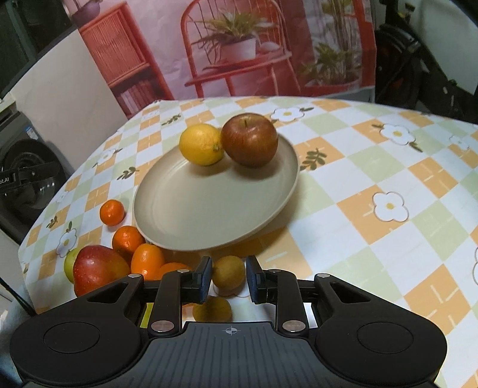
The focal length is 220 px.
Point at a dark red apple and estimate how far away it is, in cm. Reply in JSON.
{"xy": [249, 139], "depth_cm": 22.4}
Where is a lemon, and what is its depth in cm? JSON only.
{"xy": [201, 144], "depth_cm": 25.6}
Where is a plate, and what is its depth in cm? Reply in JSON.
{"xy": [209, 206], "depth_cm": 24.3}
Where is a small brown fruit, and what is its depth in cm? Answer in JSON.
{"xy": [228, 272], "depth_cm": 13.9}
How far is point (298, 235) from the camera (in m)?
0.192
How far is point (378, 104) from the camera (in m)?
0.978
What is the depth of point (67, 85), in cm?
82.3
